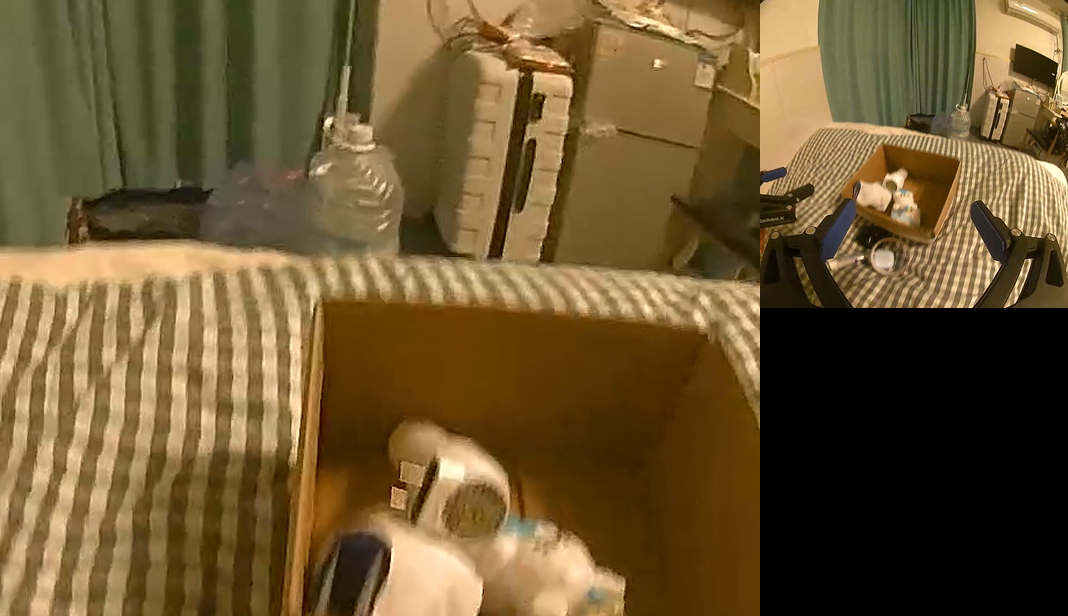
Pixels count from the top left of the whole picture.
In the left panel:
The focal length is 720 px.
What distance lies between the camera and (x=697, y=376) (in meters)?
0.373

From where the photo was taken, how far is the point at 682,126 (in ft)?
6.307

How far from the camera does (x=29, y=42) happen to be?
5.356 feet

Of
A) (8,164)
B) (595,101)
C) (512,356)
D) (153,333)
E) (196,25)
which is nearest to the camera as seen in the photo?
(512,356)

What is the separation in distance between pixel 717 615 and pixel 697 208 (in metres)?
1.581

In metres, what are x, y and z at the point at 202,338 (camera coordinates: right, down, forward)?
(-0.112, 0.019, 0.444)

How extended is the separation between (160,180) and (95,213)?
318 millimetres

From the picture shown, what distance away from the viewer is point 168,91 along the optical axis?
2.178 meters

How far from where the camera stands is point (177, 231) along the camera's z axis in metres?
2.015

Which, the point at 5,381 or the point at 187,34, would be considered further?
the point at 187,34

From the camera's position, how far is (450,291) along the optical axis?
1.735 feet

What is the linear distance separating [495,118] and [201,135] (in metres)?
0.973

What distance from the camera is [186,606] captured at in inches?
11.90

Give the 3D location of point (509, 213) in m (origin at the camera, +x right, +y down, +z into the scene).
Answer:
(0.364, -0.272, 1.982)

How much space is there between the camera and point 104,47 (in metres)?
2.033

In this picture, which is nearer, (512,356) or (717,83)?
(512,356)

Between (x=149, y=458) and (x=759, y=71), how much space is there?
232.1 cm
